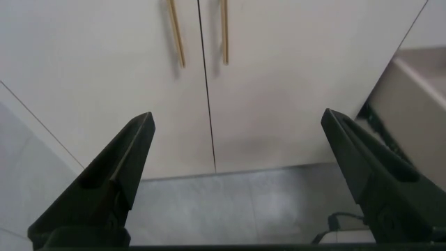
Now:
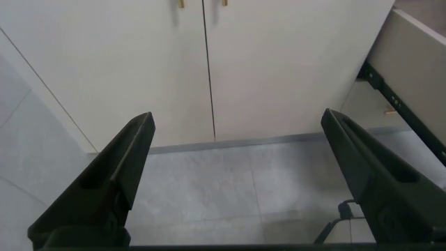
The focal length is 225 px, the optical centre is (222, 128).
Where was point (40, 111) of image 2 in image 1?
[40, 153]
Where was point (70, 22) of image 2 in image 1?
[71, 77]
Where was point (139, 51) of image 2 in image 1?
[139, 100]
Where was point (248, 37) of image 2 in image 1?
[249, 86]
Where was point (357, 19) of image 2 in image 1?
[358, 69]
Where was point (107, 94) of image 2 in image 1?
[108, 136]
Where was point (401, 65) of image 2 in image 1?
[401, 115]
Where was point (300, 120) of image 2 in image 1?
[299, 153]
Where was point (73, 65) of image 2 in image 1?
[74, 113]
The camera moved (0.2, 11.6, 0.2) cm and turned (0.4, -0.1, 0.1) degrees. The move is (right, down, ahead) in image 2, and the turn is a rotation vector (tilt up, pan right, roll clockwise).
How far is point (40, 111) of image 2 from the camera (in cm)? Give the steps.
In image 1: (40, 153)
Lens distortion: too large to triangulate
Estimated depth: about 57.6 cm
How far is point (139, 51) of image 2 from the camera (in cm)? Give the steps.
In image 1: (139, 100)
Lens distortion: small
Corrected for the turn = (139, 100) rotated by (-0.4, 0.1, -0.1) degrees = (139, 102)
Shift in y = 102 - 51 = 51 px
Pixels from centre = 102 - 128 = -26 px
Depth = (focal length * move down - pixels from centre * move ahead) / shift = (225 * 11.6 - (-26) * 0.2) / 51 = (2610 - (-5.2)) / 51 = 2615.2 / 51 = 51.3 cm
